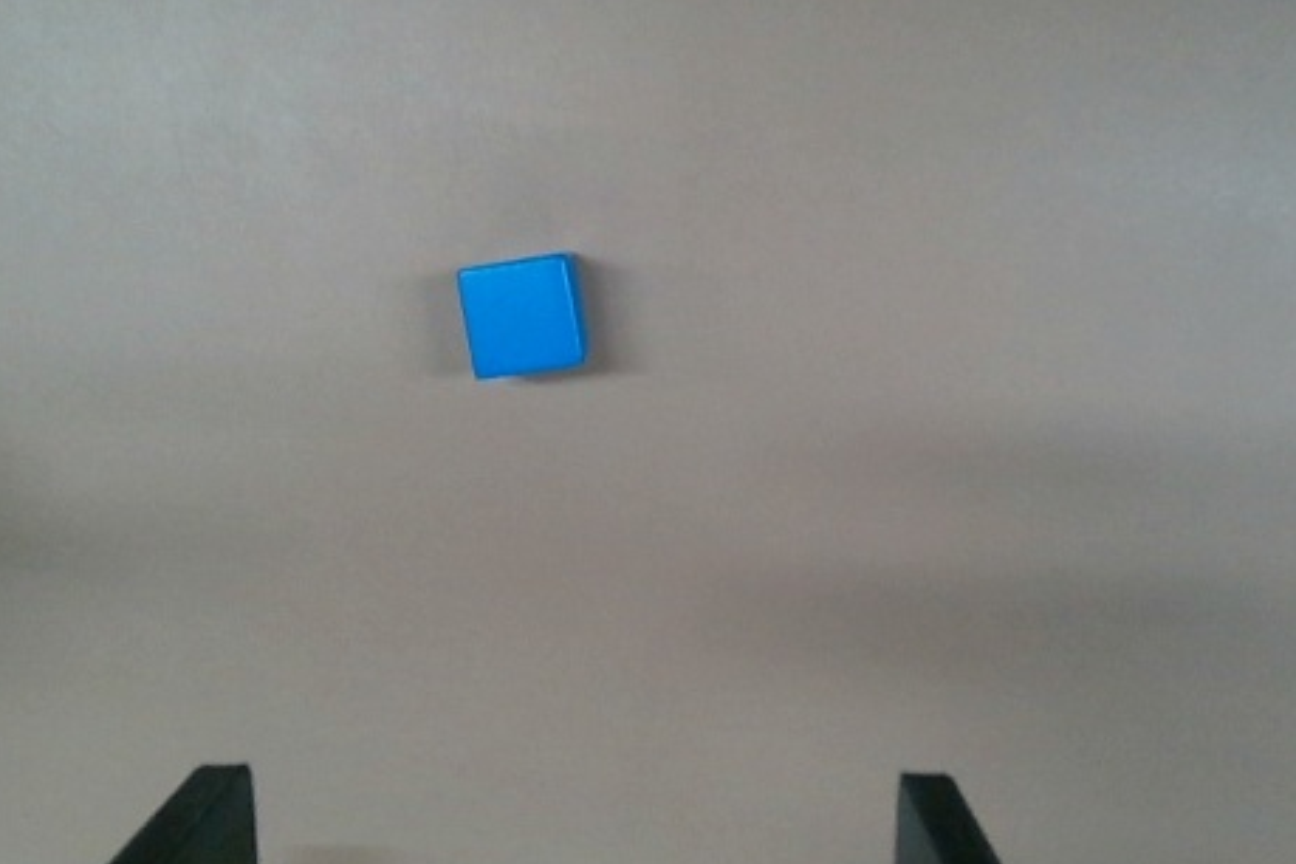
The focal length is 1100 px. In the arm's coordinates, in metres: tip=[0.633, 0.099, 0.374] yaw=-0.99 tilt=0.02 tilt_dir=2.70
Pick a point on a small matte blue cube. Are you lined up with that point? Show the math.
Small matte blue cube: pixel (523, 306)
Where the gripper would land: (643, 426)
Offset right in the image: about -0.050 m
Offset up in the image: about 0.062 m
Image right, in the arm's axes = (cos(yaw), sin(yaw)) = (cos(-0.99), sin(-0.99)) = (0.549, -0.836)
Image up, in the arm's axes = (-sin(yaw), cos(yaw)) = (0.836, 0.549)
Move = offset right * image right + offset up * image up = -0.050 * (0.549, -0.836) + 0.062 * (0.836, 0.549) = (0.024, 0.076) m
Target = tip + move = (0.633, 0.099) + (0.024, 0.076) = (0.657, 0.175) m
Length of the move = sqrt(0.024^2 + 0.076^2) = 0.080 m
Lined up (within 0.02 m)? 0.080 >= 0.02, so no
